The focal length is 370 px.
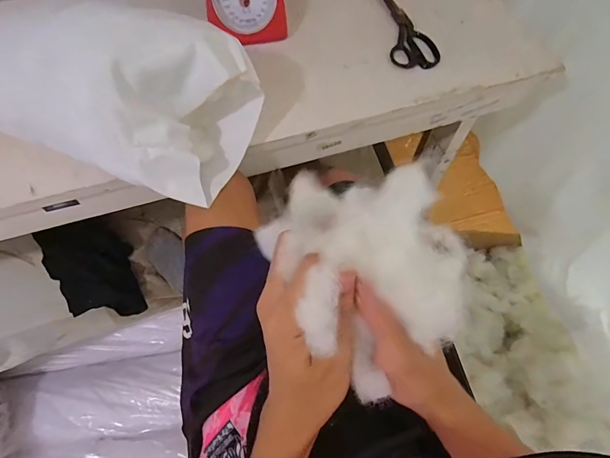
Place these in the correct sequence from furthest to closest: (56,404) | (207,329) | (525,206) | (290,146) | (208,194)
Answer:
1. (56,404)
2. (525,206)
3. (290,146)
4. (208,194)
5. (207,329)

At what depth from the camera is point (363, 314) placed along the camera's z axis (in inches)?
8.42

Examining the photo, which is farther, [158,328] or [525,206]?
[158,328]

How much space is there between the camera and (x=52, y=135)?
0.450 metres

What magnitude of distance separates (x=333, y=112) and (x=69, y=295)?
0.636 m

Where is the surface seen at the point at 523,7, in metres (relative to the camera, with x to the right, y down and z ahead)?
(0.460, -0.466, 0.805)

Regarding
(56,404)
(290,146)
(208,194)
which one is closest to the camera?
(208,194)

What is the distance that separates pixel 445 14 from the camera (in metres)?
0.709

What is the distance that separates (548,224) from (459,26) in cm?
48.1

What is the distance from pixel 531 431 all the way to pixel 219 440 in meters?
0.675

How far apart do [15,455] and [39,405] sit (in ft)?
0.418

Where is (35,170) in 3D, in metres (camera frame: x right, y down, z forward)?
(-0.389, -0.085, 0.525)

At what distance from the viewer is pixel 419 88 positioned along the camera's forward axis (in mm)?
619

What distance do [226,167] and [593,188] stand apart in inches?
28.41

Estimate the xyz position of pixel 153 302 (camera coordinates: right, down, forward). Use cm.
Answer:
(-37.9, 18.2, 90.6)

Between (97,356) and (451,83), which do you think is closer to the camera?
(451,83)

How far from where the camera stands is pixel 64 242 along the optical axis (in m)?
0.723

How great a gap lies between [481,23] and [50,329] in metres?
1.104

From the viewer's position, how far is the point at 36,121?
0.445 meters

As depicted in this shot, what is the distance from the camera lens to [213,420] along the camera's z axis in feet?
1.387

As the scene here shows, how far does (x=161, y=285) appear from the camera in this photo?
84.5cm

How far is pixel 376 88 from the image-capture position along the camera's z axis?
61.8 centimetres

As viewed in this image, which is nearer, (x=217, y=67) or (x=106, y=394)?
(x=217, y=67)
